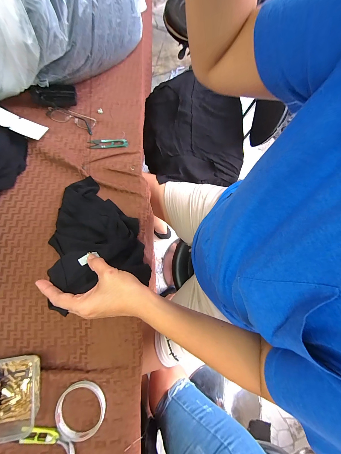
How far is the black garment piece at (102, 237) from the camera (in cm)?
36.6
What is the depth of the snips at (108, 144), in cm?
48.8
